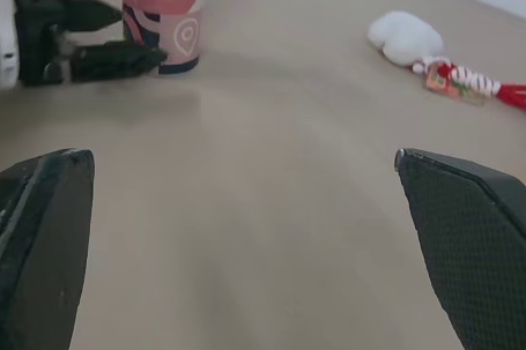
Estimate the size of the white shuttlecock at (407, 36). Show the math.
Real span ≈ 4.6 cm
Edges: (388, 58), (422, 21)
Span in pixels = √((422 - 388)² + (58 - 21)²) = 50 px
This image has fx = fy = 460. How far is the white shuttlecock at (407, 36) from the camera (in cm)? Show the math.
Depth = focal length · real span / span in pixels = 460 · 4.6 / 50 = 42.3 cm
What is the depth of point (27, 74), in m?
0.32
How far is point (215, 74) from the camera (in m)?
0.38
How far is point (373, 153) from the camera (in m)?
0.30
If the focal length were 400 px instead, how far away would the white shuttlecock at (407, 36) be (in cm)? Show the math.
Depth = focal length · real span / span in pixels = 400 · 4.6 / 50 = 36.8 cm
